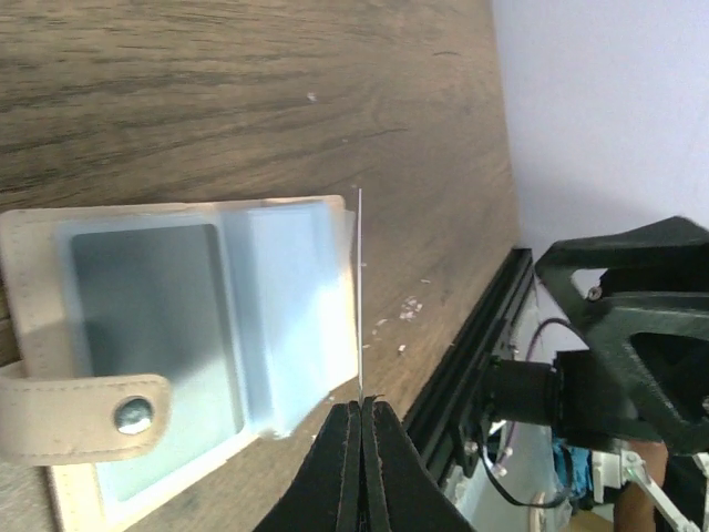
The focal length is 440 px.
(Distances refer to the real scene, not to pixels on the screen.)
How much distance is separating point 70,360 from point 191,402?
45 millimetres

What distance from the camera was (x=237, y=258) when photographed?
0.582ft

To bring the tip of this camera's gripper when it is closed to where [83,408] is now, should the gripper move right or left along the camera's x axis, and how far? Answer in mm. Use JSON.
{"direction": "left", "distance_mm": 71}

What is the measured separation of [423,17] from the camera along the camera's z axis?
36.9 centimetres

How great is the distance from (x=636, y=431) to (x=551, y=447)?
479 mm

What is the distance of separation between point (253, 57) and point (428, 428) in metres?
0.290

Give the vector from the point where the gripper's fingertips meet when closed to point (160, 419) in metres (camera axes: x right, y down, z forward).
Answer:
(-0.056, 0.007, 0.026)

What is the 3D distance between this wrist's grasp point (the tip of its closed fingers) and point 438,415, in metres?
0.290

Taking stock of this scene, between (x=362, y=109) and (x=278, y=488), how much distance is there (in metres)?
0.224

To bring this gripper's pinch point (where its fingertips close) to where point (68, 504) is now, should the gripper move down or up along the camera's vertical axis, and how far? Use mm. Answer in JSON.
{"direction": "down", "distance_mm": 34}

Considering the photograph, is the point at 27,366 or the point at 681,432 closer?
the point at 27,366

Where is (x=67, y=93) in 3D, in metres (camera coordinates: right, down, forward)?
(-0.090, -0.054, 0.132)

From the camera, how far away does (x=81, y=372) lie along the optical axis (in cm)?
12.8

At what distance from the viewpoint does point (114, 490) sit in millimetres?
135

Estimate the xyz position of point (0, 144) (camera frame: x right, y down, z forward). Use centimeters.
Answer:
(-9.9, -3.4, 11.8)

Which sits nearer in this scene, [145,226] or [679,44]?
[145,226]

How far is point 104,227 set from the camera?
0.137 m

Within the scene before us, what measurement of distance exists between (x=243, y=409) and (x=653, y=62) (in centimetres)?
62.8

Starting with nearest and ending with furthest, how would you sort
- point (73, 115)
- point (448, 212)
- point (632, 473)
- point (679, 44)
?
point (73, 115)
point (448, 212)
point (679, 44)
point (632, 473)

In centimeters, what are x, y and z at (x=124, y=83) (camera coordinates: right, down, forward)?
(-8.1, -6.4, 14.8)

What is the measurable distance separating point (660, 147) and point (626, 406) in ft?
1.242

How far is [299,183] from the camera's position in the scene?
0.226m

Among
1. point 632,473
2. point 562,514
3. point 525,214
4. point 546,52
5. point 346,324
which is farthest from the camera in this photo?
point 632,473

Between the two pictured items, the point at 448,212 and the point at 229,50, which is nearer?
the point at 229,50

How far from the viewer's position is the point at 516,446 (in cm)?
57.2

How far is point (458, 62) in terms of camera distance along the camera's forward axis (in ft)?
1.433

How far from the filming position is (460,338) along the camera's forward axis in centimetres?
42.1
